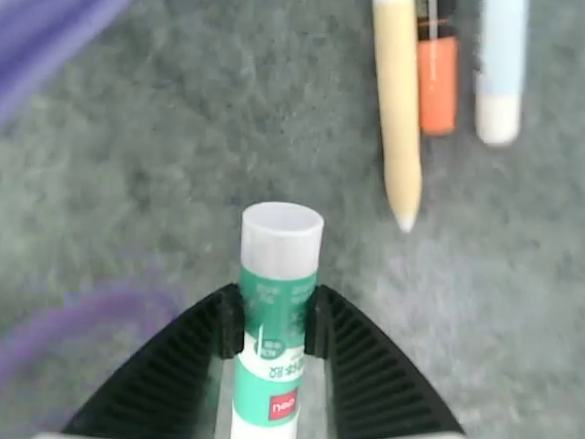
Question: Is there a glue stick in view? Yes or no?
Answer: yes

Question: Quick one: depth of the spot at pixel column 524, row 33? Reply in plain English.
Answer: It's 134 mm away.

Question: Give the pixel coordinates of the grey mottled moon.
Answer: I'd need a view that shows the grey mottled moon, and this one doesn't.

